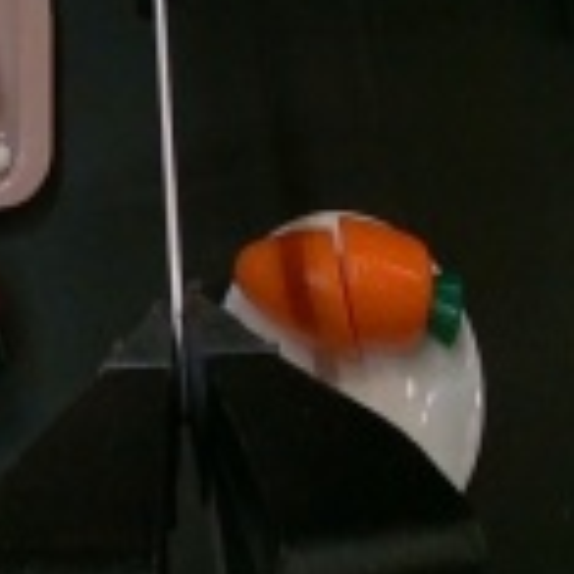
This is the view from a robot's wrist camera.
> the depth at the surface at [134, 174]?
A) 32.6 cm B) 56.0 cm
A
> Need depth of the surface at [272, 56] from the camera.
A) 35.4 cm B) 52.3 cm
A
> Please report the distance between the lens and the carrot at pixel [336, 282].
A) 48.1 cm B) 28.9 cm C) 17.3 cm D) 10.4 cm
B
> Checking: how far is the surface at [473, 336] from my camera right now?
A) 16.8 cm B) 4.3 cm C) 33.5 cm D) 8.5 cm
C
> From where this photo was taken, how far away is the surface at [130, 71]?
A) 33.8 cm B) 115.4 cm C) 62.5 cm
A
> Measure the carrot at pixel [336, 282] to the surface at [272, 56], straight line.
A) 15.3 cm B) 7.1 cm C) 10.5 cm
C
> Estimate depth: the surface at [17, 31].
A) 32.7 cm B) 15.3 cm
A
